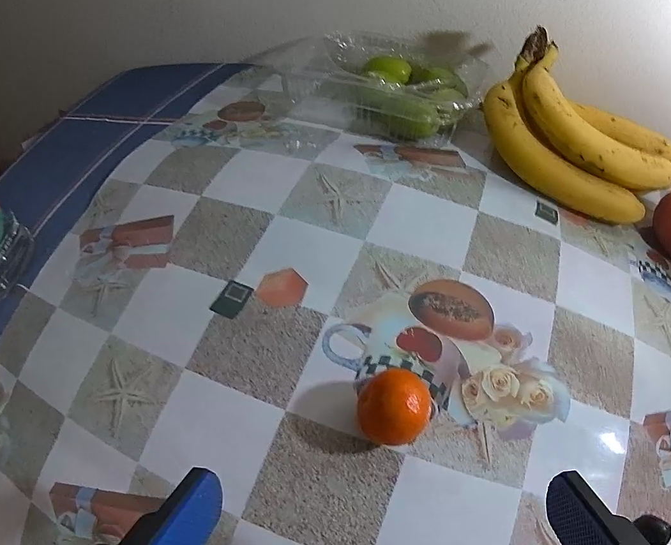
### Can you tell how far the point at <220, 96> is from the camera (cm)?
40.7 centimetres.

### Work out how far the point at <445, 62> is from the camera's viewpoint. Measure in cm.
Depth: 36.9 centimetres.

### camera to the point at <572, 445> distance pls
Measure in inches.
It's 6.8 inches away.

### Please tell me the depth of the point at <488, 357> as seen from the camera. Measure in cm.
Close to 20.9 centimetres.

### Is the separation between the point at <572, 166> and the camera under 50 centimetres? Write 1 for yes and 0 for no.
1

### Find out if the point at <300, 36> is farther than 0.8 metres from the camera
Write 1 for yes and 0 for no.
0

